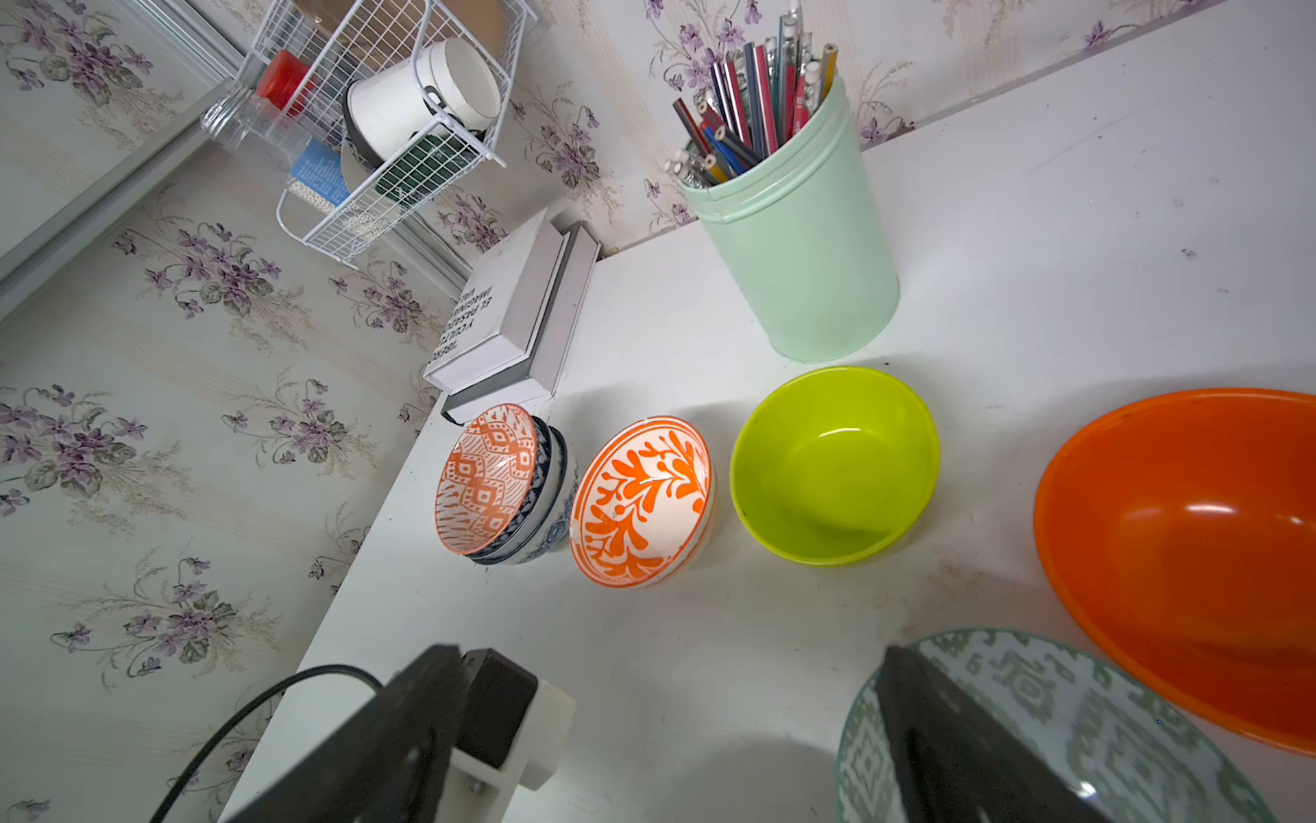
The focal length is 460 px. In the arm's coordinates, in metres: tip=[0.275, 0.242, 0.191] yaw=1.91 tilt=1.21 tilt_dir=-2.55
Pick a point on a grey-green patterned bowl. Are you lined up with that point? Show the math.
Grey-green patterned bowl: at (1112, 738)
Spot straight below the gripper: (845, 738)
Gap right in the image ~ 0.084 m
Gap up in the image ~ -0.001 m
Image right, in the arm's axes = (cos(yaw), sin(yaw)) = (cos(1.91), sin(1.91)) = (-0.333, 0.943)
Image up, in the arm's axes = (-sin(yaw), cos(yaw)) = (-0.943, -0.333)
Move = gap right * image right + gap up * image up = 0.084 * (-0.333, 0.943) + (-0.001) * (-0.943, -0.333) = (-0.027, 0.080) m
New position = tip + move = (0.275, 0.242) + (-0.027, 0.080) = (0.248, 0.322) m
Length of the move = sqrt((-0.027)**2 + 0.080**2) = 0.084 m
Lined up (within 0.02 m)? 0.084 >= 0.02, so no
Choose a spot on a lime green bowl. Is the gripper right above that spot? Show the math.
Lime green bowl: at (838, 447)
Spot straight below the gripper: (845, 738)
Gap right in the image ~ 0.018 m
Gap up in the image ~ 0.147 m
Image right, in the arm's axes = (cos(yaw), sin(yaw)) = (cos(1.91), sin(1.91)) = (-0.333, 0.943)
Image up, in the arm's axes = (-sin(yaw), cos(yaw)) = (-0.943, -0.333)
Move = gap right * image right + gap up * image up = 0.018 * (-0.333, 0.943) + 0.147 * (-0.943, -0.333) = (-0.145, -0.032) m
New position = tip + move = (0.275, 0.242) + (-0.145, -0.032) = (0.130, 0.210) m
Length of the move = sqrt((-0.145)**2 + (-0.032)**2) = 0.148 m
Lined up (within 0.02 m)? 0.148 >= 0.02, so no
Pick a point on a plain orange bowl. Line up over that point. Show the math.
Plain orange bowl: at (1176, 492)
Spot straight below the gripper: (845, 738)
Gap right in the image ~ 0.142 m
Gap up in the image ~ 0.075 m
Image right, in the arm's axes = (cos(yaw), sin(yaw)) = (cos(1.91), sin(1.91)) = (-0.333, 0.943)
Image up, in the arm's axes = (-sin(yaw), cos(yaw)) = (-0.943, -0.333)
Move = gap right * image right + gap up * image up = 0.142 * (-0.333, 0.943) + 0.075 * (-0.943, -0.333) = (-0.118, 0.109) m
New position = tip + move = (0.275, 0.242) + (-0.118, 0.109) = (0.157, 0.351) m
Length of the move = sqrt((-0.118)**2 + 0.109**2) = 0.161 m
Lined up already (within 0.02 m)? 0.161 >= 0.02, so no
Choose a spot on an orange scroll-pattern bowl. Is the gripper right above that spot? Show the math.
Orange scroll-pattern bowl: at (641, 507)
Spot straight below the gripper: (845, 738)
Gap right in the image ~ -0.130 m
Gap up in the image ~ 0.146 m
Image right, in the arm's axes = (cos(yaw), sin(yaw)) = (cos(1.91), sin(1.91)) = (-0.333, 0.943)
Image up, in the arm's axes = (-sin(yaw), cos(yaw)) = (-0.943, -0.333)
Move = gap right * image right + gap up * image up = -0.130 * (-0.333, 0.943) + 0.146 * (-0.943, -0.333) = (-0.094, -0.171) m
New position = tip + move = (0.275, 0.242) + (-0.094, -0.171) = (0.181, 0.071) m
Length of the move = sqrt((-0.094)**2 + (-0.171)**2) = 0.195 m
Lined up (within 0.02 m)? 0.195 >= 0.02, so no
